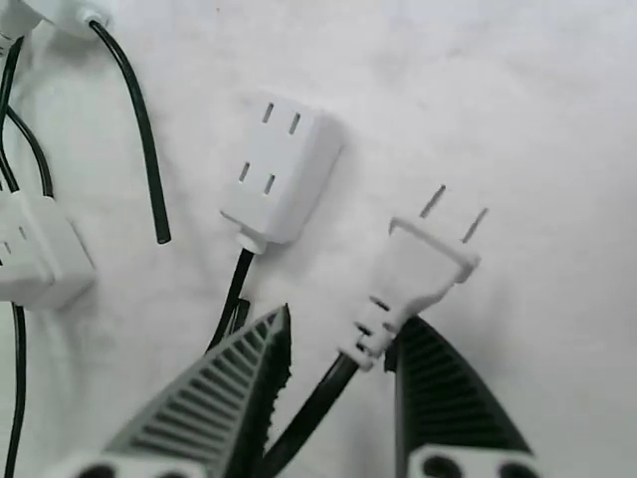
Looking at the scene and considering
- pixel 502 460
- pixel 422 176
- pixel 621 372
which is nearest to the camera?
pixel 502 460

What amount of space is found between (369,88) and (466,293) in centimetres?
7.9

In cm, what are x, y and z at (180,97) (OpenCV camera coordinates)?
(-6.3, -6.4, 20.4)

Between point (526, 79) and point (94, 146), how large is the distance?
19.6cm

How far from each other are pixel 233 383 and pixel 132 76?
171mm

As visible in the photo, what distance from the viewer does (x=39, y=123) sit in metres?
0.25

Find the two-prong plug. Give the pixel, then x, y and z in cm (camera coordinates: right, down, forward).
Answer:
(424, 265), at (2.5, 0.6, 10.7)

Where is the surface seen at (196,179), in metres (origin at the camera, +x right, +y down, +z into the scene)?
(-0.053, -0.026, 0.192)

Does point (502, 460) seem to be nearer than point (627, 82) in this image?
Yes

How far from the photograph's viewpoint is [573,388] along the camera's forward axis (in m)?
0.12

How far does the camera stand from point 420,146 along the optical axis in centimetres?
14.9

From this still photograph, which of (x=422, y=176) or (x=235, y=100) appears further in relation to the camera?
(x=235, y=100)

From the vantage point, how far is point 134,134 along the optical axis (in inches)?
8.38

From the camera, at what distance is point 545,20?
0.447ft

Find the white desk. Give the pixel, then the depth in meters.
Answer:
(537, 89), 0.135 meters

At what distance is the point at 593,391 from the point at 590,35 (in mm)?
100

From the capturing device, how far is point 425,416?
0.09 meters

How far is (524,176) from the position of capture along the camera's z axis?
13.4 cm

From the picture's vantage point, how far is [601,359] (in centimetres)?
11.9
